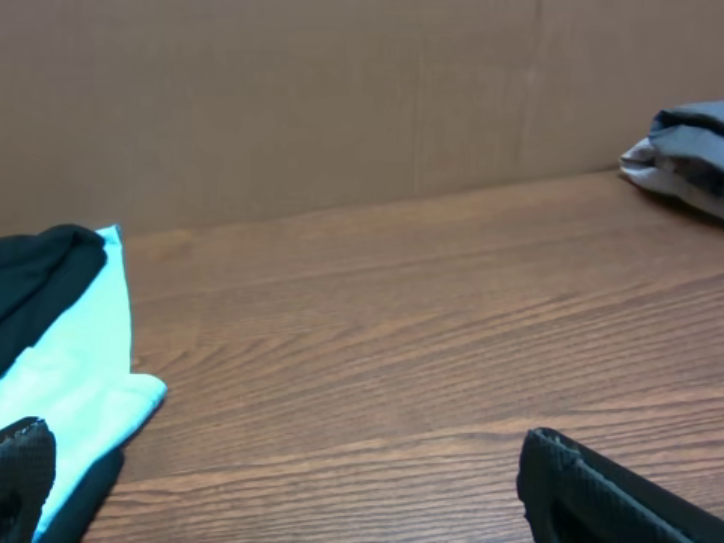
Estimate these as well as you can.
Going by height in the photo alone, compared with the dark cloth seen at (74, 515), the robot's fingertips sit higher.
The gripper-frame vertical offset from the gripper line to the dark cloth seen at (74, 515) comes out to 6.5 in down.
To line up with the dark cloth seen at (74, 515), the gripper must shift left.
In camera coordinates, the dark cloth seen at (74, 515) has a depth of 10.6 in.
